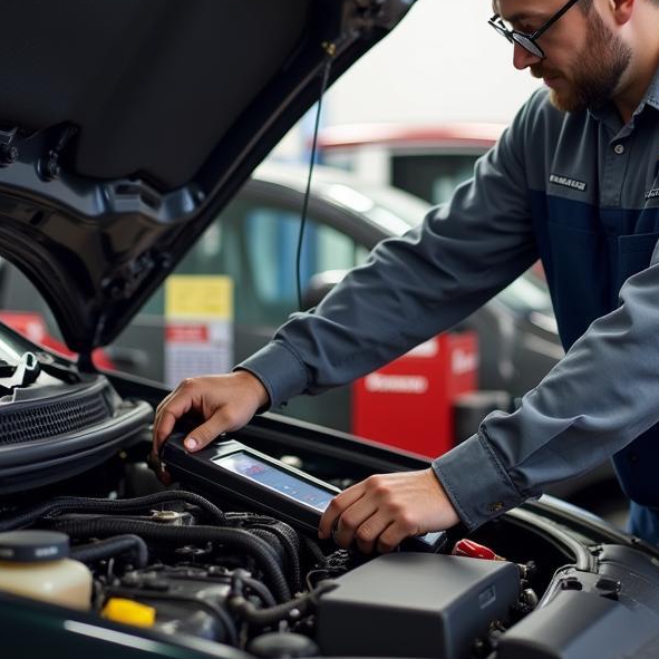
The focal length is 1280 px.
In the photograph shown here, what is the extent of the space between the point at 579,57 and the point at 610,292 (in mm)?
368

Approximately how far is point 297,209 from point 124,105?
2258 millimetres

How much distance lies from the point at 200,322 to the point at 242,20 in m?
2.37

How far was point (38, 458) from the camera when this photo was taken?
5.32 feet

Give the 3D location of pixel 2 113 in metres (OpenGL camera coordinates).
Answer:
(-0.45, 0.30, -1.79)

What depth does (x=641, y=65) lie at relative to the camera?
1870 millimetres

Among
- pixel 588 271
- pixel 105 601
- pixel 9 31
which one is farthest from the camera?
pixel 588 271

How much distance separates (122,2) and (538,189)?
736mm

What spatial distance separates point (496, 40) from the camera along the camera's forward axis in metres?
11.5

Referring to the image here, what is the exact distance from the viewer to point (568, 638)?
1312mm

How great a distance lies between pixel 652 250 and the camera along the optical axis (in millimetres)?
1832

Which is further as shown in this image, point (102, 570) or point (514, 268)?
point (514, 268)

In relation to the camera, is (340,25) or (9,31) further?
(340,25)

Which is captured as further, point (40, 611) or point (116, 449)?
point (116, 449)

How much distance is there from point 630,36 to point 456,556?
81 cm

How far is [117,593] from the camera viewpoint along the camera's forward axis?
1408 mm

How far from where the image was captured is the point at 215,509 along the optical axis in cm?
177

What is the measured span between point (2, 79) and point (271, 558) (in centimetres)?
73

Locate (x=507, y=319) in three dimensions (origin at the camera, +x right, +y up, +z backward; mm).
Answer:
(560, 32, -4012)

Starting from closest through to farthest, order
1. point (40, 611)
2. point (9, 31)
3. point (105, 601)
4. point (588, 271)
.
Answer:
point (40, 611) → point (105, 601) → point (9, 31) → point (588, 271)

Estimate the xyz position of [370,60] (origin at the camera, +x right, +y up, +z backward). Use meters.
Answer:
(0.39, 2.56, -12.14)

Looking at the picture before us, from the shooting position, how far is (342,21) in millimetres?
2007

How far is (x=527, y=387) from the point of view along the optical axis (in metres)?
3.94
